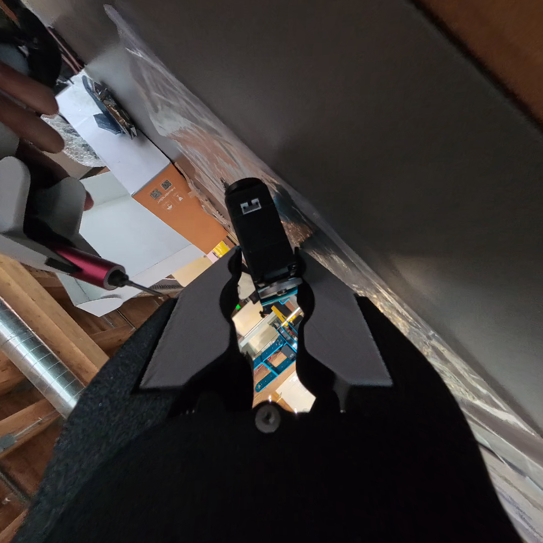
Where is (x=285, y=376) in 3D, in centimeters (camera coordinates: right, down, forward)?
(22.4, 172.0, 372.0)

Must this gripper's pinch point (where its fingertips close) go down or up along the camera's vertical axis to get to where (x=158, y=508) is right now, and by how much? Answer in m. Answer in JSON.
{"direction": "down", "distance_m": 0.056}

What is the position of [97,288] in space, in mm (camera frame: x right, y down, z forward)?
(-372, 35, 488)

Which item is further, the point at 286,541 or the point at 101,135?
the point at 101,135

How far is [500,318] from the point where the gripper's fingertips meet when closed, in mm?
114

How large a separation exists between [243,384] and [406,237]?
0.086 m

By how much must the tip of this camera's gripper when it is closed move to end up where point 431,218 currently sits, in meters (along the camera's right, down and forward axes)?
(0.036, 0.002, -0.101)

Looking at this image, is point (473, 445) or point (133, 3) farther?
point (133, 3)

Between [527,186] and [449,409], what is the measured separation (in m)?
0.053

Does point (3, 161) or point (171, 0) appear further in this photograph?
point (3, 161)

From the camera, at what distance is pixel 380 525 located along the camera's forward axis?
0.125 ft

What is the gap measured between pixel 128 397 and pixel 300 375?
51 mm

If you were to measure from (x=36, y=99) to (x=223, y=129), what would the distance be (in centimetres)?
17.0

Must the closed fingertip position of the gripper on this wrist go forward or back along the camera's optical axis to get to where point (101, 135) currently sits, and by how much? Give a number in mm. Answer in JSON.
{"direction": "forward", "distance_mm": 261}

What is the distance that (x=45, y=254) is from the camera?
150mm

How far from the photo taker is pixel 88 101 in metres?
0.425

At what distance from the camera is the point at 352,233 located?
0.085 meters

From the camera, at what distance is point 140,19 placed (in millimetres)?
90

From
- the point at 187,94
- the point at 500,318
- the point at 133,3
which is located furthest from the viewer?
the point at 187,94

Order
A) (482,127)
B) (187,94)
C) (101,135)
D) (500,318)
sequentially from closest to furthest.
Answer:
(482,127) < (500,318) < (187,94) < (101,135)

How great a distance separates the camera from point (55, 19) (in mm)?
247

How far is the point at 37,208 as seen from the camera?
0.610 feet

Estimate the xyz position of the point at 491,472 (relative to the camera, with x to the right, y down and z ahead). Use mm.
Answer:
(212, 194, 219)

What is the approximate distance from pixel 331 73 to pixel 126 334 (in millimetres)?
5020

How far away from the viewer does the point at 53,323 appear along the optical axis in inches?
101.71

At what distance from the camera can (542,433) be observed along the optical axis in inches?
3.42
